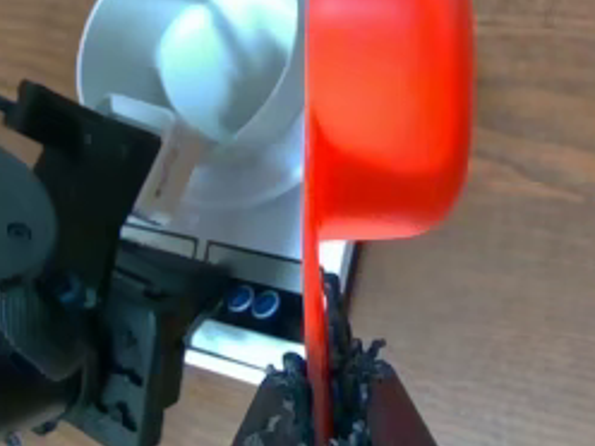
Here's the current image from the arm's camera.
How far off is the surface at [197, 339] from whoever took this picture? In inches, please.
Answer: Its depth is about 15.8 in.
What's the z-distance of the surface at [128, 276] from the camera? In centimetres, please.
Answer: Looks like 30.5 cm.
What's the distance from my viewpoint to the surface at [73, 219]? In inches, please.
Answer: It's about 11.5 in away.
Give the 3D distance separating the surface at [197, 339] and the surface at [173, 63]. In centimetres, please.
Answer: Best guess: 14.4 cm.
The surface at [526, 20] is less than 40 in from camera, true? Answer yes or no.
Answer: Yes
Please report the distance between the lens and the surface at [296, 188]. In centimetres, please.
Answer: Looks like 38.5 cm.
